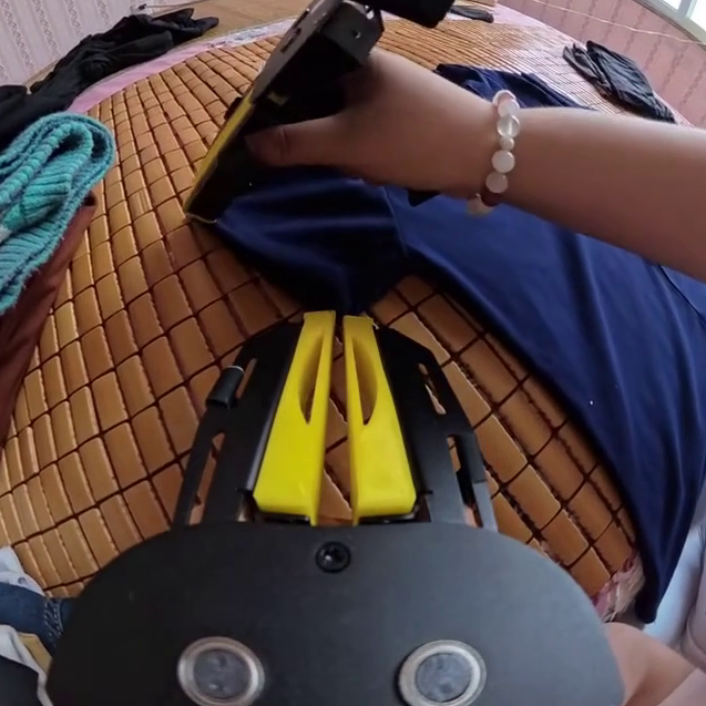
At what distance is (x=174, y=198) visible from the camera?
0.251 m

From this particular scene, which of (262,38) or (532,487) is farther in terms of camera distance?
(262,38)

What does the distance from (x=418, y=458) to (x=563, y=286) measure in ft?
0.799

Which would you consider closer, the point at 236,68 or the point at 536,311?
the point at 536,311

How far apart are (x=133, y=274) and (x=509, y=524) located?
347 mm

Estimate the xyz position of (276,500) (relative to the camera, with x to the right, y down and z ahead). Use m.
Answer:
(-0.017, 0.033, 0.065)

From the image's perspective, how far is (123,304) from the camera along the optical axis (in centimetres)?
21.4

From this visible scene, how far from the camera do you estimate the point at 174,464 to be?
7.03 inches

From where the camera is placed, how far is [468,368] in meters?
0.210

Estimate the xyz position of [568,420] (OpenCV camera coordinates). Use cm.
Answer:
(16.0, 5.5, 20.0)

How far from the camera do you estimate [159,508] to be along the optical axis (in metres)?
0.169

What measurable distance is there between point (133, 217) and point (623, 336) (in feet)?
1.576

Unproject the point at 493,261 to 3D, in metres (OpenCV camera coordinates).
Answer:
(0.117, -0.073, 0.233)

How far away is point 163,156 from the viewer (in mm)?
276

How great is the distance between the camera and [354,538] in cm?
5.3

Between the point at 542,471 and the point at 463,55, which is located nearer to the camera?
the point at 542,471

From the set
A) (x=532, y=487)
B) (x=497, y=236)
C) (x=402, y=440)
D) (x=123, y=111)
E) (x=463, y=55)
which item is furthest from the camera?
(x=463, y=55)

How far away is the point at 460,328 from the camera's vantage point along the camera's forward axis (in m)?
0.219

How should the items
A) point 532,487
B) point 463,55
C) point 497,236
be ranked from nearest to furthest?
point 532,487 < point 497,236 < point 463,55

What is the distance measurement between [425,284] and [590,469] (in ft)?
0.633

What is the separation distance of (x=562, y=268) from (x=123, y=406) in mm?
376

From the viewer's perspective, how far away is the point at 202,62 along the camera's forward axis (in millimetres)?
384

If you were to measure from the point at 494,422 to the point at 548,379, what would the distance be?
5.4 centimetres
